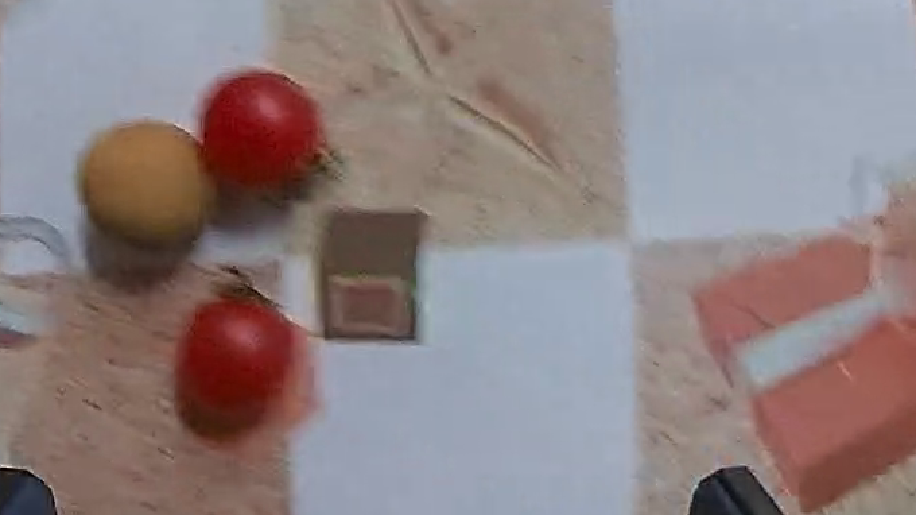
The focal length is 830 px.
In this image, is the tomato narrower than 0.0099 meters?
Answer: no
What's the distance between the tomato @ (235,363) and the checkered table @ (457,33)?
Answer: 0.075 meters
